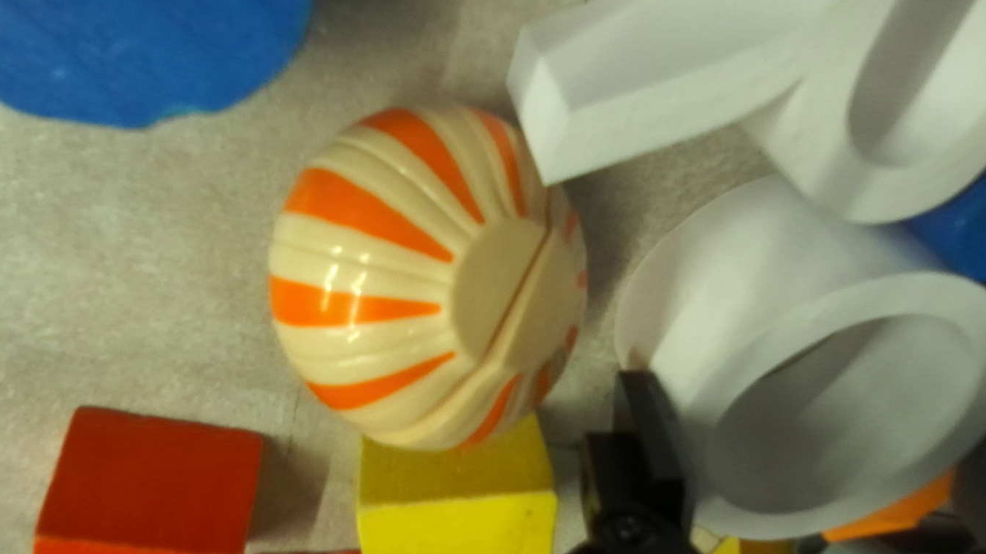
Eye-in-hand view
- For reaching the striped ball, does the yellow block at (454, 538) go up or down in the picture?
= up
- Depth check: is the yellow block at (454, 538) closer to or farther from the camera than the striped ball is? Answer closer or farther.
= farther
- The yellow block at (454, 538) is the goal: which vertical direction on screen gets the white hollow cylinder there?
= down
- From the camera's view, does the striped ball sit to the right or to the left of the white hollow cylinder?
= left
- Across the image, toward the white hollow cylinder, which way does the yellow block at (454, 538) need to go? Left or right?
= right
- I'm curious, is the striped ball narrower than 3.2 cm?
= No.
